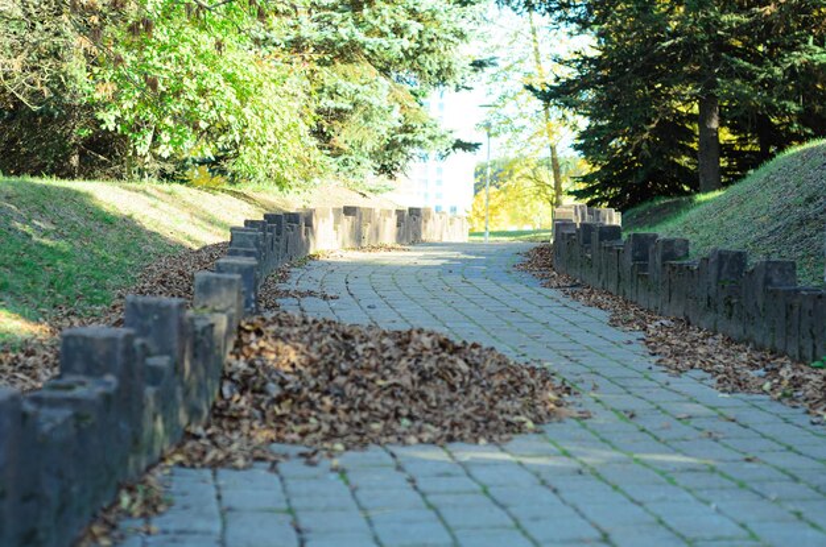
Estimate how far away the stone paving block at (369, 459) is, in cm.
594.9
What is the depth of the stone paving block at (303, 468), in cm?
569.9
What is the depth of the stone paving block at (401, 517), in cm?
499.2
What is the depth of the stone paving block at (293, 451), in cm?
606.6
